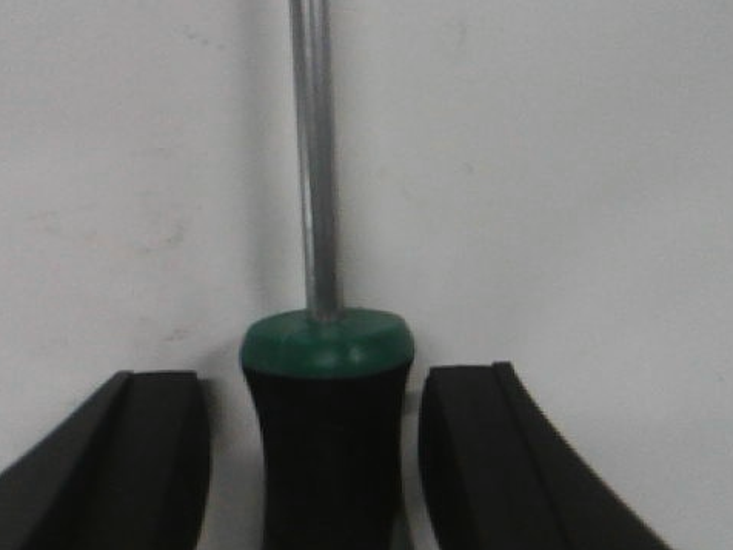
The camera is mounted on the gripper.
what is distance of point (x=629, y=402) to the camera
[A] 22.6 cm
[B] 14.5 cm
[B]

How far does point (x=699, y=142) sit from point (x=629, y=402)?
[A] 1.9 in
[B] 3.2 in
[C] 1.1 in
[A]

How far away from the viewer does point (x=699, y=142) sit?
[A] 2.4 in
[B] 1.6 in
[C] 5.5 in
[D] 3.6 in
[C]

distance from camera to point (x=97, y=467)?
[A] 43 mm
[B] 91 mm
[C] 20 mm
[B]

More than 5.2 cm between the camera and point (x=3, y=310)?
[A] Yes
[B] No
[A]

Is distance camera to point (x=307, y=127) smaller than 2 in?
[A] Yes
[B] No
[B]

